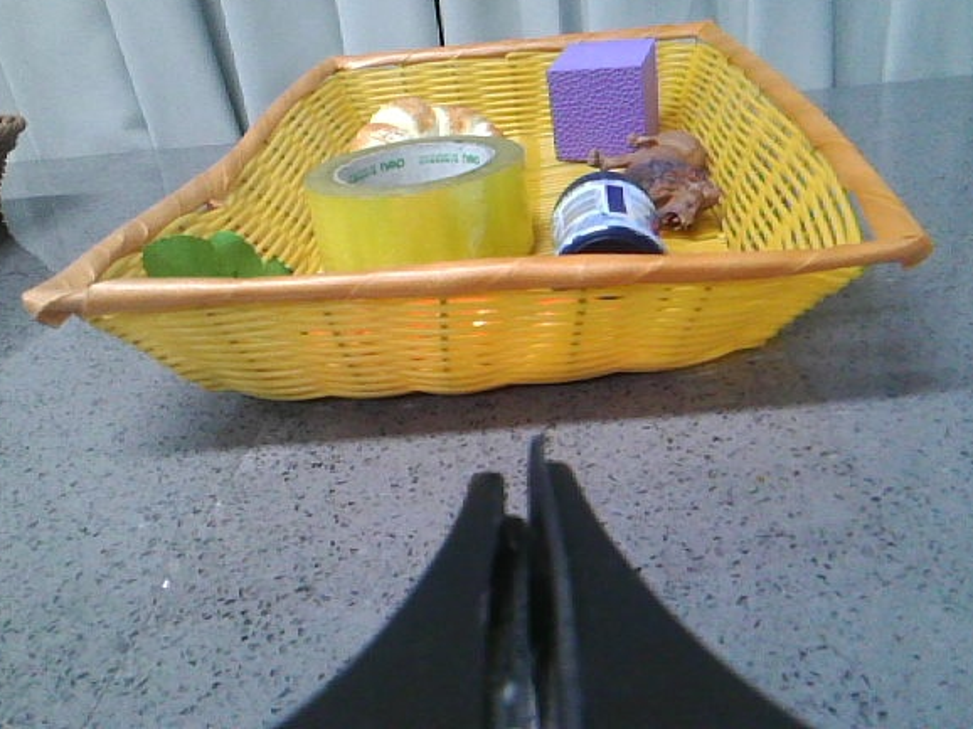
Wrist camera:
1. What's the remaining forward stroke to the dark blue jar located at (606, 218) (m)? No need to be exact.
Looks like 0.22 meters.
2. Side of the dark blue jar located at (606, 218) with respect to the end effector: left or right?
Right for the dark blue jar located at (606, 218).
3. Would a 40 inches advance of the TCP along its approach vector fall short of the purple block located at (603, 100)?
No
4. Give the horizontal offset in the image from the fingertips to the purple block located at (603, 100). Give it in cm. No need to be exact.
For the purple block located at (603, 100): 5 centimeters to the right.
